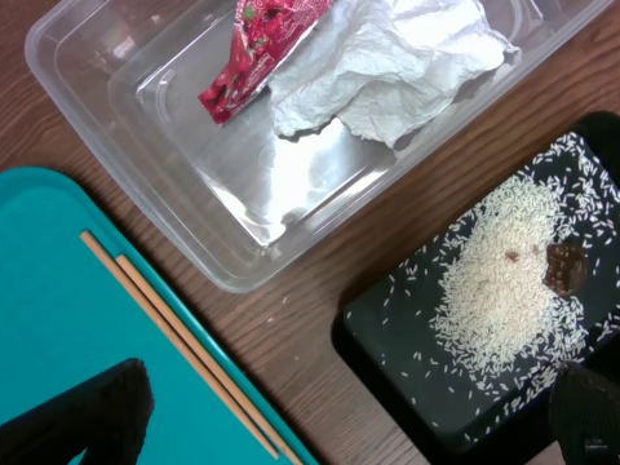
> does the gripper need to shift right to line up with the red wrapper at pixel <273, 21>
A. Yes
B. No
B
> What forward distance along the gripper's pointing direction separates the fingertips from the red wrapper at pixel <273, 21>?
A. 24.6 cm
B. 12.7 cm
A
